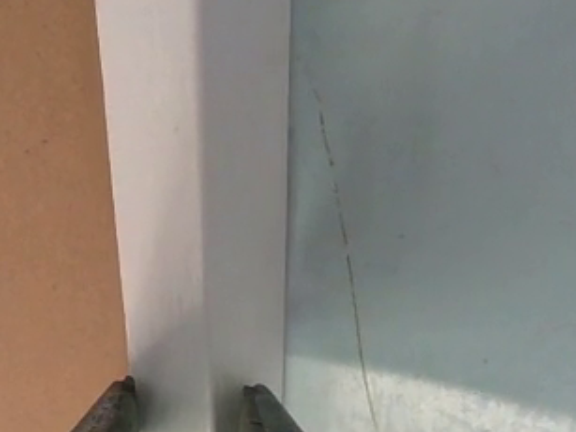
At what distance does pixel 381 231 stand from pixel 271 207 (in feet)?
0.064

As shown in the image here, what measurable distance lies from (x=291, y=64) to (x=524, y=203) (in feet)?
0.139

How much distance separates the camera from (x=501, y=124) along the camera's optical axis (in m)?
0.123

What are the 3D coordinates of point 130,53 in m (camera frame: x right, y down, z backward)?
(-0.023, -0.023, -0.116)

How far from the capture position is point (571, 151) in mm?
119

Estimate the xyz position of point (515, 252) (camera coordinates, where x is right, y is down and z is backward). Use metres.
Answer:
(0.034, 0.006, -0.128)

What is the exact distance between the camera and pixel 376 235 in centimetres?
13.9

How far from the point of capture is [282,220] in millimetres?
137

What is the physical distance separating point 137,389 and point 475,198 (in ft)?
0.212

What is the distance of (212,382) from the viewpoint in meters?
0.132

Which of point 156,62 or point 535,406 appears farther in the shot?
point 535,406

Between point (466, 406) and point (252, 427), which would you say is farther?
point (466, 406)

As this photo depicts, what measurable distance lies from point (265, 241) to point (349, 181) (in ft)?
0.057

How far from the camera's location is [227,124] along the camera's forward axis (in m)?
0.119

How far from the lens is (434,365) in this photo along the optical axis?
0.468ft

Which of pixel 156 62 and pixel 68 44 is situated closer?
pixel 156 62

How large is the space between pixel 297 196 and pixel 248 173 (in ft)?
0.063

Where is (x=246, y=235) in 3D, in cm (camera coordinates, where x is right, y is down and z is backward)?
(-0.7, 0.3, -12.9)

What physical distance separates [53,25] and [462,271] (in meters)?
0.082

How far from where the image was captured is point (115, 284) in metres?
0.161

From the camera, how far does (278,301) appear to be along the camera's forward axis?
14.3cm
